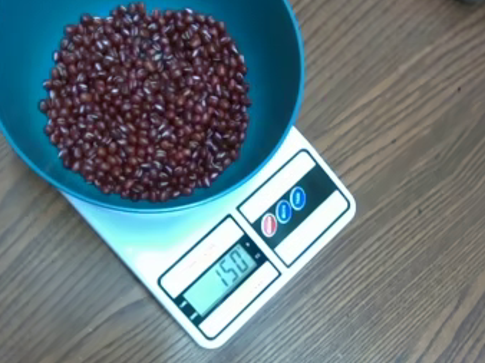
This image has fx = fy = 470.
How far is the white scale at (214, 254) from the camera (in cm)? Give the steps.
Real size: about 15.0 cm
Edges: (138, 277), (299, 133)
Size in the image = sqrt((299 - 138)^2 + (277 - 133)^2) = 216 px
Distance = focal length * real size / size in the image = 470 * 15.0 / 216 = 32.6 cm
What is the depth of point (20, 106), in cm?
26.1
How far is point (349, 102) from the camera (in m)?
0.365
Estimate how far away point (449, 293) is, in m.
0.352
